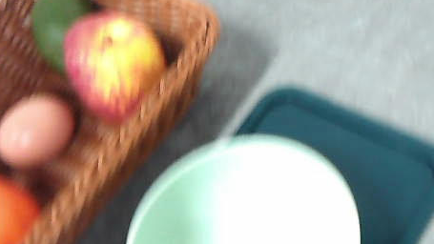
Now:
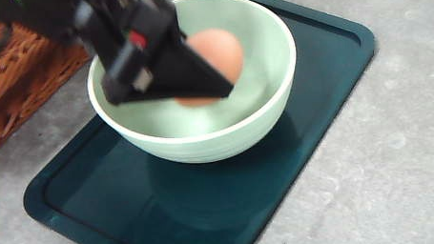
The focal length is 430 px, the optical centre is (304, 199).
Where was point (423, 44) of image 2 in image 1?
out of view
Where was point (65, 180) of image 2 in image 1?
out of view
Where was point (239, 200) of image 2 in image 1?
out of view
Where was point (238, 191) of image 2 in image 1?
out of view
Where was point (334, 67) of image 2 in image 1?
[403, 202]
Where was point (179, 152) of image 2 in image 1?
out of view
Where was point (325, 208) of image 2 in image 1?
out of view
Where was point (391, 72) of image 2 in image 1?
out of view
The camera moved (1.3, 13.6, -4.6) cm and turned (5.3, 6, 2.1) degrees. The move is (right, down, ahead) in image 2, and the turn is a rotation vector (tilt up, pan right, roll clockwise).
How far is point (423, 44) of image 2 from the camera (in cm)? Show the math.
In image 1: out of view, so can't triangulate
Depth by eye ≈ 36.6 cm
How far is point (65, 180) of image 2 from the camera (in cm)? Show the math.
In image 1: out of view, so can't triangulate
Depth by eye ≈ 30.6 cm
